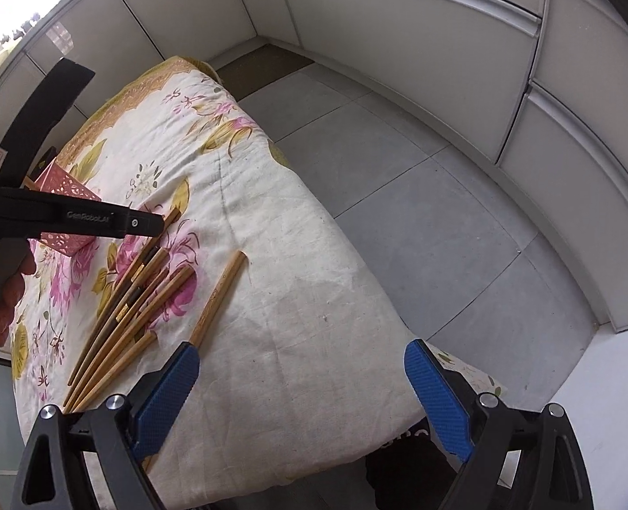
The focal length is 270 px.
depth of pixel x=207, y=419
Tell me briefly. Seen from the camera, pixel x=207, y=419 lies at a depth of 5.9in.
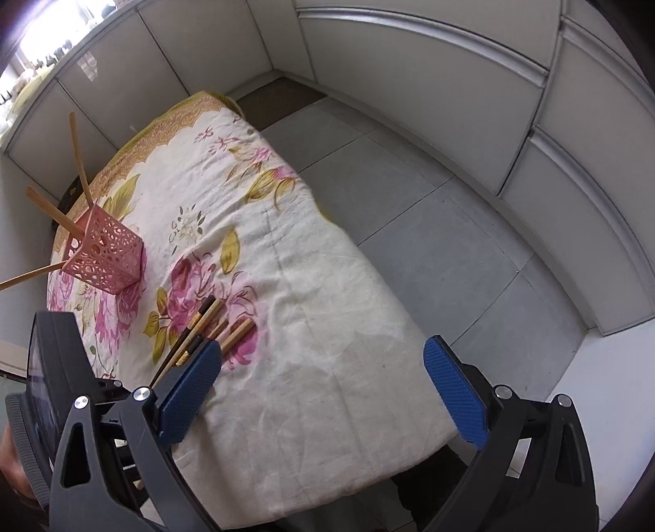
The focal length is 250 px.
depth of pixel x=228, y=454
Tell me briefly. Seen from the camera, pixel x=228, y=454 lies at a depth of 6.6in.
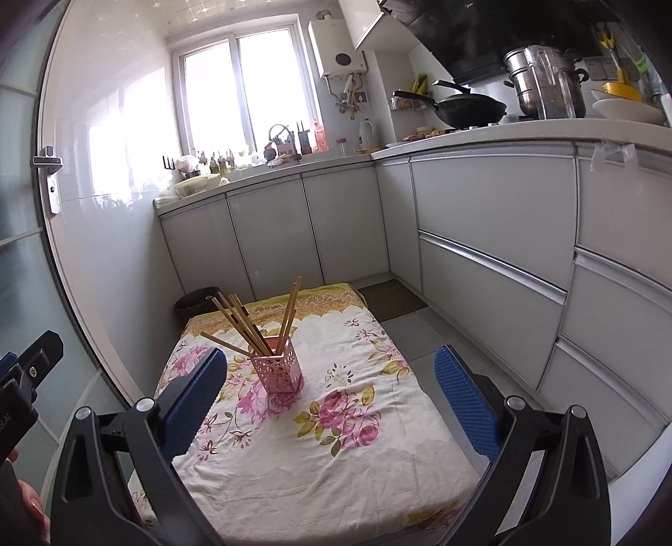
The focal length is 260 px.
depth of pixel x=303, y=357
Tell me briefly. Seen from the camera, pixel x=303, y=357 lies at a depth of 23.5in.
